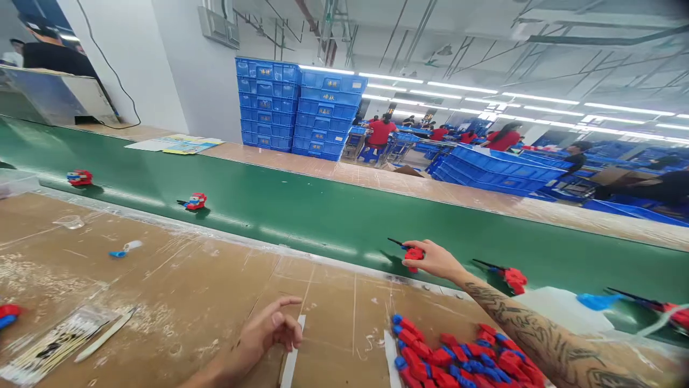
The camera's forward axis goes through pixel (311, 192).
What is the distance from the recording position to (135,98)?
2815mm

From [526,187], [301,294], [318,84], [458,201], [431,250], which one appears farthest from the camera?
[526,187]

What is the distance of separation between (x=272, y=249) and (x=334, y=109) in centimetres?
120.3

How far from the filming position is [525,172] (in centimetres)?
119.3

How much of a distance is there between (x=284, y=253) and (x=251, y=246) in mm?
96

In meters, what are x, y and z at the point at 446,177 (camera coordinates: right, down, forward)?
(1.312, -0.194, 1.639)

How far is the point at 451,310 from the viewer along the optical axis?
15.23 inches

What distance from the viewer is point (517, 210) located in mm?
1012

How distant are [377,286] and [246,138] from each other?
148.8 centimetres

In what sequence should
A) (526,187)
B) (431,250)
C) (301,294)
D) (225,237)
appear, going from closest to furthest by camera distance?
(301,294) → (431,250) → (225,237) → (526,187)

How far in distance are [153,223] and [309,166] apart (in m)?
0.83

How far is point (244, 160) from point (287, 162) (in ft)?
0.92

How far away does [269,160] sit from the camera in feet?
3.71

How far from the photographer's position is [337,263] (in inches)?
18.31

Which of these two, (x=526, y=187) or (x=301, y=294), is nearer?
(x=301, y=294)

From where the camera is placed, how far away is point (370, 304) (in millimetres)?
375

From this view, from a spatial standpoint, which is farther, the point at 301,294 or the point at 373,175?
the point at 373,175

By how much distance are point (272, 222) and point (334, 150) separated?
0.97 meters

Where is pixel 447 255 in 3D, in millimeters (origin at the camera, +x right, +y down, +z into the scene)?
(322, 197, 398)

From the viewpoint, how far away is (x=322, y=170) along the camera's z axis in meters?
1.06

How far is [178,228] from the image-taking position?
1.657 ft

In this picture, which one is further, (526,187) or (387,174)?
(526,187)

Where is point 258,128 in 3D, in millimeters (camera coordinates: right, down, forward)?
(-419, -664, 1313)
